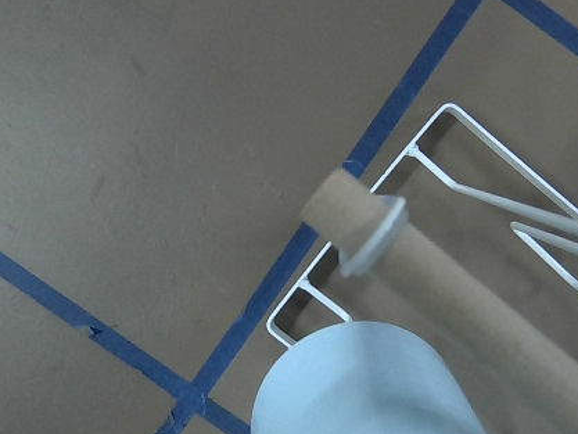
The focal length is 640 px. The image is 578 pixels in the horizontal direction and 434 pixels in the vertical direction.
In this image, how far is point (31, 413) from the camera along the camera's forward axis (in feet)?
1.045

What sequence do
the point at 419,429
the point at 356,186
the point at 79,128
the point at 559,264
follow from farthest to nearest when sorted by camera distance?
the point at 79,128
the point at 559,264
the point at 419,429
the point at 356,186

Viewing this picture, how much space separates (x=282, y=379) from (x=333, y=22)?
0.170m

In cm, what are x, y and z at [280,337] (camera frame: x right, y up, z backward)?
(-0.4, -5.8, -30.6)

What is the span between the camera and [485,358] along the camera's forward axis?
0.127 m

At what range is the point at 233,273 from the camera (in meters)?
0.309

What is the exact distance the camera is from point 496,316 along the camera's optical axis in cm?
12.6

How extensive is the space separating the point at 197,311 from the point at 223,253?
0.031 meters

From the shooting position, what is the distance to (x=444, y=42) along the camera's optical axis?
0.299m

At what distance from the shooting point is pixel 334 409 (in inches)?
6.89

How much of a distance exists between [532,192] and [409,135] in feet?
0.207

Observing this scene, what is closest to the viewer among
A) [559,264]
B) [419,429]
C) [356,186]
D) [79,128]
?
[356,186]

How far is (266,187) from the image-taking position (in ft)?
1.007

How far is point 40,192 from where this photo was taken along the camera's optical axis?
1.039 ft

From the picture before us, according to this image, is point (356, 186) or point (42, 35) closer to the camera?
point (356, 186)

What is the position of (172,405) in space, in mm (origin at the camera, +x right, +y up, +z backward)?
(-56, -92, -312)

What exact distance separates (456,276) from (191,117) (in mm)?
207

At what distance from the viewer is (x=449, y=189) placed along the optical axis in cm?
29.7

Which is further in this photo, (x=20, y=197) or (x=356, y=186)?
(x=20, y=197)

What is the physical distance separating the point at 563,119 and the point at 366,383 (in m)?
0.181

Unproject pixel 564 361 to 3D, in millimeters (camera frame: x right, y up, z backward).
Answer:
(56, -29, -127)

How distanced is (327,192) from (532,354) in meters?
0.052

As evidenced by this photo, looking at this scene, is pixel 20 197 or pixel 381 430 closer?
pixel 381 430
